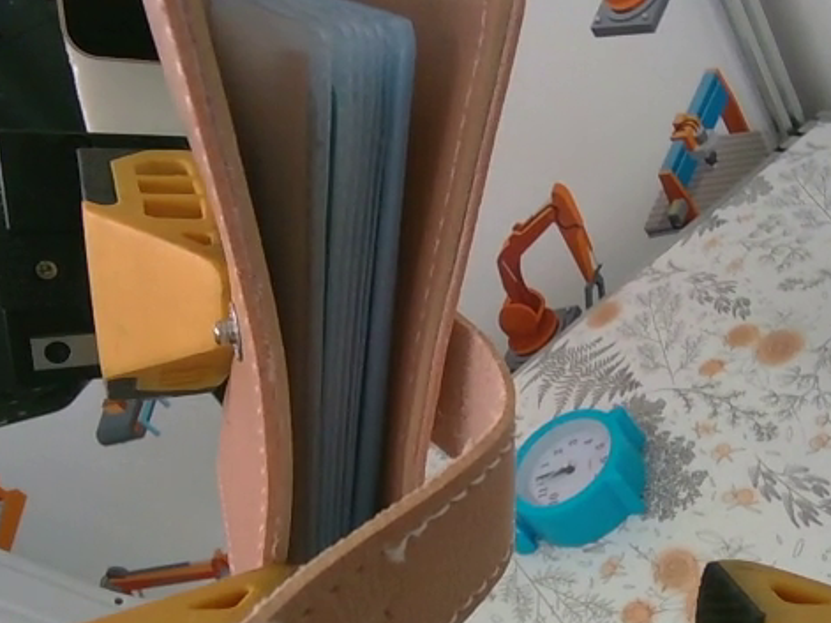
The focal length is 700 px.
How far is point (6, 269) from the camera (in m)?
0.169
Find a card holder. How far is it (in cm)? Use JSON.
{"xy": [223, 187], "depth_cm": 7.0}
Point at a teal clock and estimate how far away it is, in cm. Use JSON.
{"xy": [576, 477], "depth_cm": 54.0}
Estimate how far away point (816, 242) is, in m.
0.624
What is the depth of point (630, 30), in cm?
75.4
